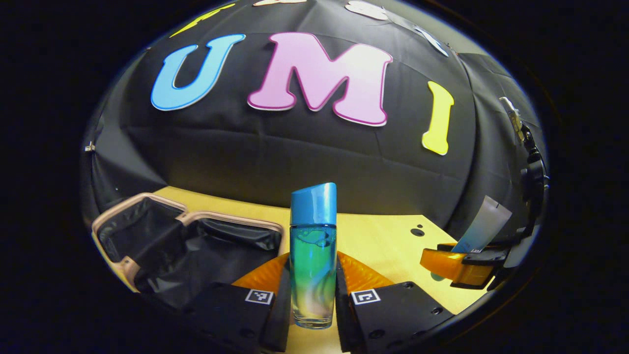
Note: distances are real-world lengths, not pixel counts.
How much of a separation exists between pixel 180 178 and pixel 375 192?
69.9 cm

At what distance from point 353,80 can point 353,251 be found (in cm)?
47.9

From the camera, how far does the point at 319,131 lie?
0.38 meters

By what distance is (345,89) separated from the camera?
1.083 ft

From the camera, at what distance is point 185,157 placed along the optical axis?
39.3cm

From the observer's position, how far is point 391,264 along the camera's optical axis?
0.921 ft

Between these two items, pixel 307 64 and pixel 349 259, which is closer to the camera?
pixel 349 259

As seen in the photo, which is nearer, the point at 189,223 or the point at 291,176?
the point at 189,223

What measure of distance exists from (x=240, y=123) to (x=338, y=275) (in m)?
0.41

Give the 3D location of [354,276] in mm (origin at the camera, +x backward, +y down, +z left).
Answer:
(-89, 77, -29)

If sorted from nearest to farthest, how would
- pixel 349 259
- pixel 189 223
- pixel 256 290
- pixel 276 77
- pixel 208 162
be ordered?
pixel 256 290
pixel 349 259
pixel 189 223
pixel 276 77
pixel 208 162

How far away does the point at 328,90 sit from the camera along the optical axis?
32.9 centimetres

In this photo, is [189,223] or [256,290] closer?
[256,290]

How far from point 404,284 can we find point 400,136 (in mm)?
432

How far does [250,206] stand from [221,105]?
14.24 inches

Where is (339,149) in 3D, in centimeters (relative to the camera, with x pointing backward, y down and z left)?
(-40.0, -9.1, -6.7)

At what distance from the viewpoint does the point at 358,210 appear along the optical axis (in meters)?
0.49

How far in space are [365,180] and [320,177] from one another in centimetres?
13.3

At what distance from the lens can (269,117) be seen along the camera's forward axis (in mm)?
354

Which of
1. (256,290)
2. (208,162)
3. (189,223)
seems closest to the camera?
(256,290)

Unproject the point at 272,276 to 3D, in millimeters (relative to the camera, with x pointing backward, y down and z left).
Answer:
(-90, 77, 29)

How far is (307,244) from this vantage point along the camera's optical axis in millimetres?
102

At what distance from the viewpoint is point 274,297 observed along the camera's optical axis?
6.2 centimetres
